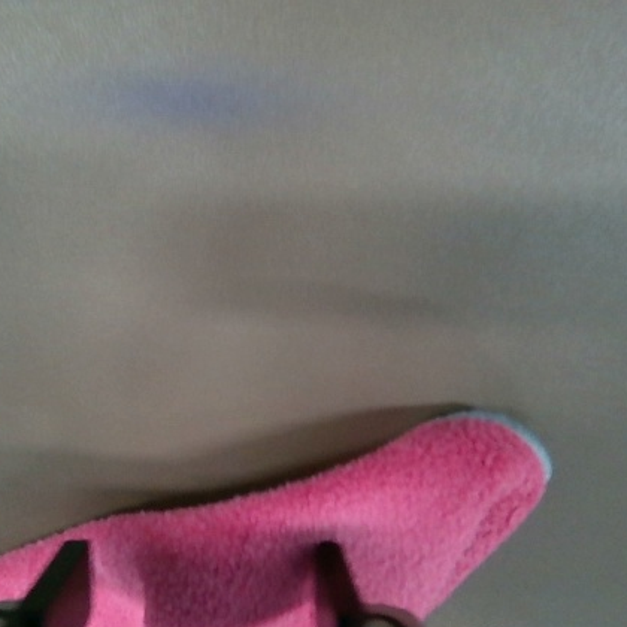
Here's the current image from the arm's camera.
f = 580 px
sensor-to-towel @ (406, 502) distance: 0.15 m.
fingertip-to-towel @ (406, 502) lateral offset: Right 0.05 m.
